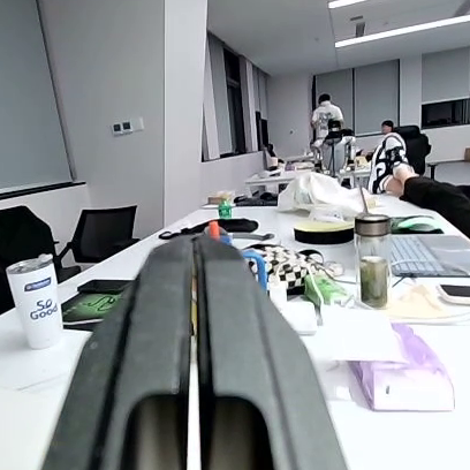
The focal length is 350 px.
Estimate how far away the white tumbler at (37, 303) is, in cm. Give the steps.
Actual span ≈ 17.9 cm
Opposite edges: (28, 261), (46, 346)
Span in the image = √((46 − 28)² + (346 − 261)²) = 87 px
Depth = focal length × actual span / span in the image = 350 × 17.9 / 87 = 72.0 cm
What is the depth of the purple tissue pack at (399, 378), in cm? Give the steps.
Actual span ≈ 10.3 cm
Opposite edges: (365, 396), (438, 359)
Span in the image = √((438 − 365)² + (396 − 359)²) = 82 px
Depth = focal length × actual span / span in the image = 350 × 10.3 / 82 = 44.0 cm
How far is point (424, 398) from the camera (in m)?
0.436
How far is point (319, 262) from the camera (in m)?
0.930
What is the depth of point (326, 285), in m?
0.728
